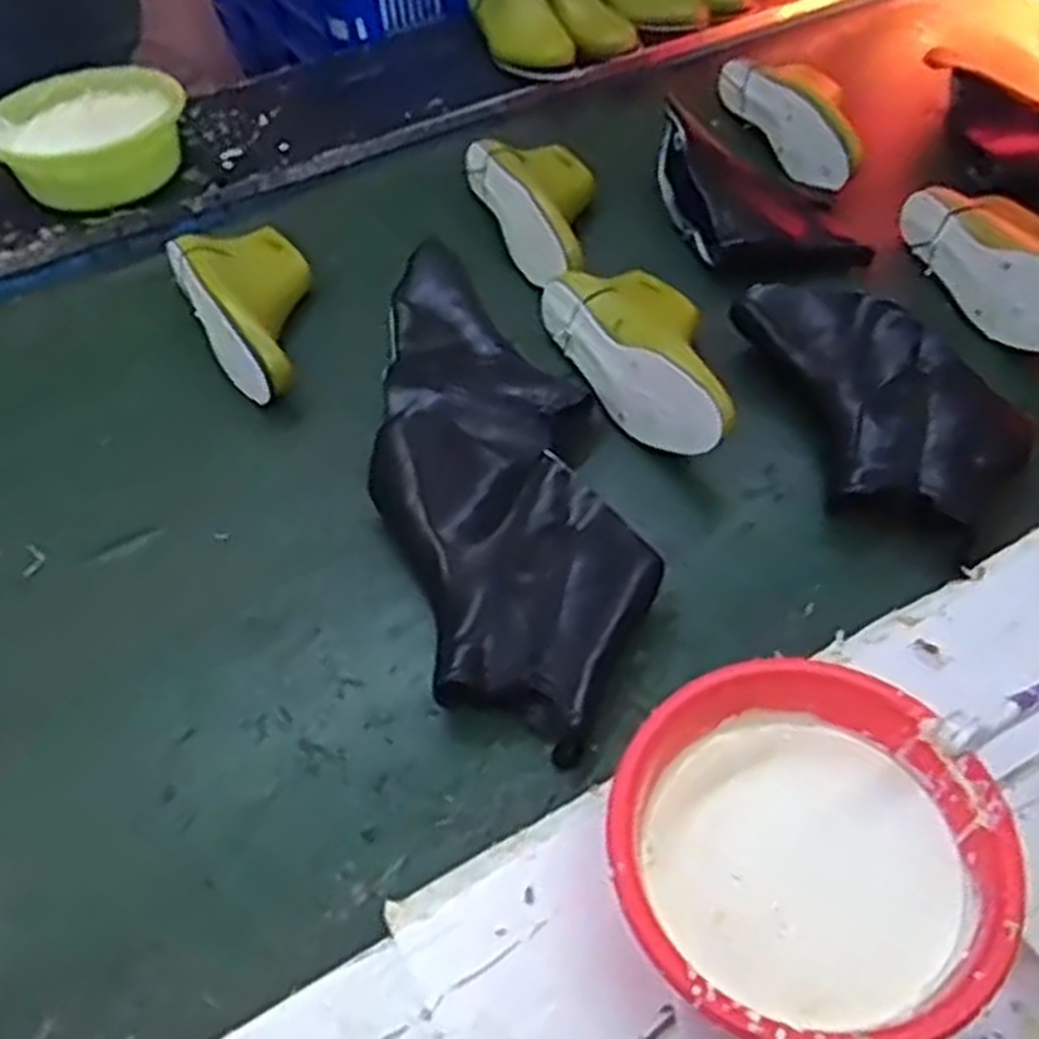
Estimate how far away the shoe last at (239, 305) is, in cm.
87.5
